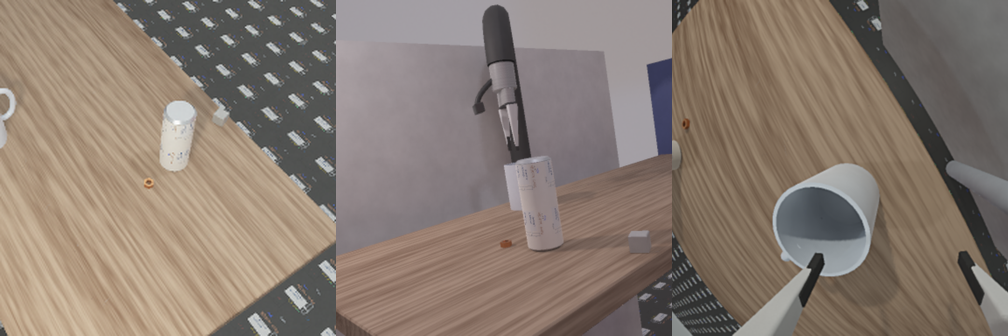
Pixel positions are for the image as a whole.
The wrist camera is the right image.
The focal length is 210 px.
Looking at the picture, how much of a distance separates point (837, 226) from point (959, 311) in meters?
0.24

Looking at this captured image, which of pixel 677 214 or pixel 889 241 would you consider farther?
pixel 677 214

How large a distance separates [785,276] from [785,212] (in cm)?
18.8

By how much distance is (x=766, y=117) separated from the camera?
0.852 feet

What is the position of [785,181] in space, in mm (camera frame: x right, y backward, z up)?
(-71, -265, -17)

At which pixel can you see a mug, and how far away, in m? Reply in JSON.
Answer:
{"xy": [828, 218], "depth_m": 0.245}

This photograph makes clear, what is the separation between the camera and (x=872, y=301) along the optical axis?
0.26 meters

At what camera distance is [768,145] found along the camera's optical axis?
0.867 feet

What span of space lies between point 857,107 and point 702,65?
294 millimetres

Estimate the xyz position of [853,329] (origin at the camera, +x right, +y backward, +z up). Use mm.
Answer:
(6, -284, -277)

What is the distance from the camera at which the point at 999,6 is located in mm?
161

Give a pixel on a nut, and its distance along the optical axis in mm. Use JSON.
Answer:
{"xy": [685, 123], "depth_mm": 304}

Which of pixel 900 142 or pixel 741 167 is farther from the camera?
pixel 741 167

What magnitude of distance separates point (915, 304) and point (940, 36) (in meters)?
0.56

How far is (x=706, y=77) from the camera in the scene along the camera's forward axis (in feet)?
0.93

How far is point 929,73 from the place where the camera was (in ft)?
2.04

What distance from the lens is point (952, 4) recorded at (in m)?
0.26

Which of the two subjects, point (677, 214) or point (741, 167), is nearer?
point (741, 167)

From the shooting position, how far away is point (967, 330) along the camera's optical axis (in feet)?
0.77
